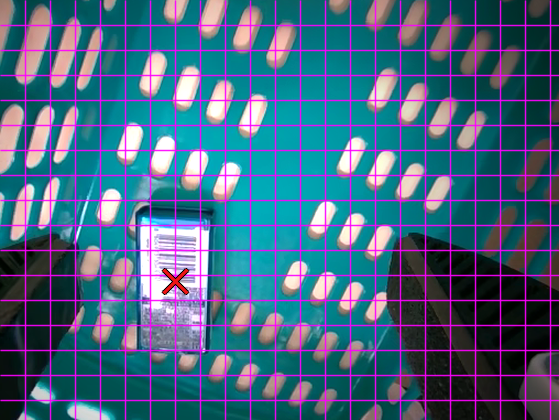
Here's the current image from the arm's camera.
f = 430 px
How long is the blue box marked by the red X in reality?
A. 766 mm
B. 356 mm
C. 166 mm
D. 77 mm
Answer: D.
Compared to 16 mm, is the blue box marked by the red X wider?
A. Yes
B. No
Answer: A.
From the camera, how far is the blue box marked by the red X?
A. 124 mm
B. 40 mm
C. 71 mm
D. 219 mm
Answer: D.
